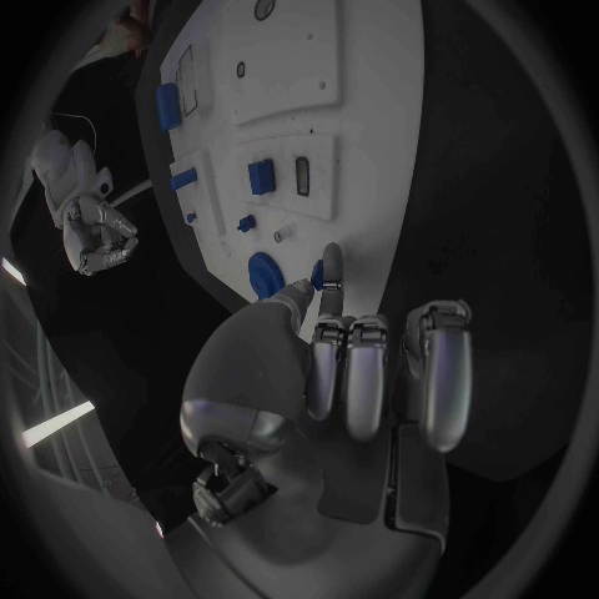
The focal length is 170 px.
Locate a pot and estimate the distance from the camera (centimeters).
I can't answer that: there isn't a pot in the photo.
